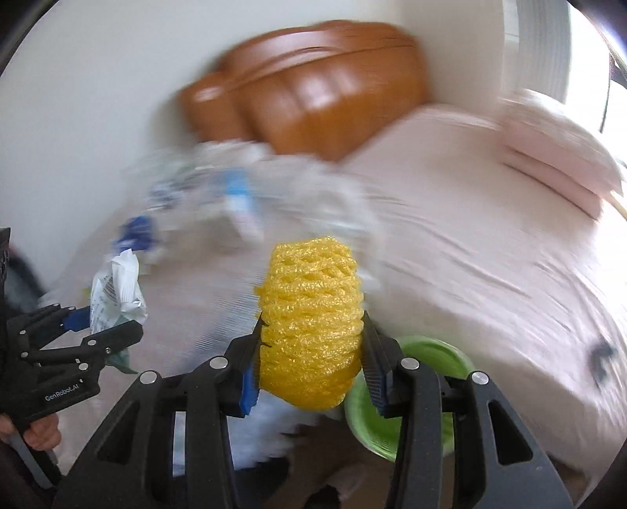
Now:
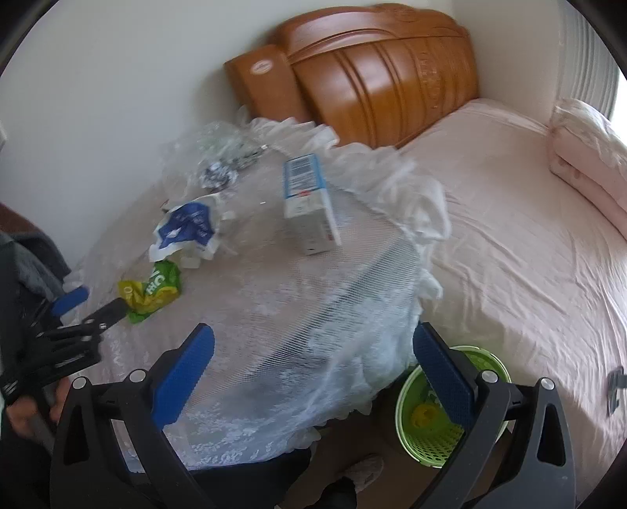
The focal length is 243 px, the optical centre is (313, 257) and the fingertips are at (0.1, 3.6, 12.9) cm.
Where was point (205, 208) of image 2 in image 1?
[150, 220]
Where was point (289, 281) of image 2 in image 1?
[222, 278]
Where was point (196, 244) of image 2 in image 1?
[147, 253]
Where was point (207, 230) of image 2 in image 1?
[154, 240]
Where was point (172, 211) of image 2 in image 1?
[124, 225]
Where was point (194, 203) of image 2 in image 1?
[140, 216]
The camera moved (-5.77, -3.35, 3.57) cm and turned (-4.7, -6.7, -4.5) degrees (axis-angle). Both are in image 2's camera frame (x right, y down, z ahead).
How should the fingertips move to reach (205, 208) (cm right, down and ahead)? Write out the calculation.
In image 1: (150, 220)
Lens distortion: too large to triangulate
Depth by eye ≈ 26.4 cm
Right of the camera ≈ -12.8 cm
Down from the camera ≈ -5.9 cm
Offset = (right, down, depth) - fingertips = (-12.8, -5.9, 26.4) - (0.1, 3.6, 12.9) = (-12.9, -9.5, 13.5) cm
If I closed now, would that point be between the fingertips? no
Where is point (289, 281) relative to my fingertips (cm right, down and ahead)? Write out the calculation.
In image 1: (222, 278)
Lens distortion: too large to triangulate
Depth by eye ≈ 26.4 cm
Right of the camera = (x - centre x) · depth / focal length = (289 - 313) · 26.4 / 243 = -2.6 cm
Down from the camera = (y - centre y) · depth / focal length = (281 - 257) · 26.4 / 243 = 2.6 cm
Offset = (right, down, depth) - fingertips = (-2.6, 2.6, 26.4) - (0.1, 3.6, 12.9) = (-2.7, -1.0, 13.5) cm
If I closed now, would that point be between the fingertips? no
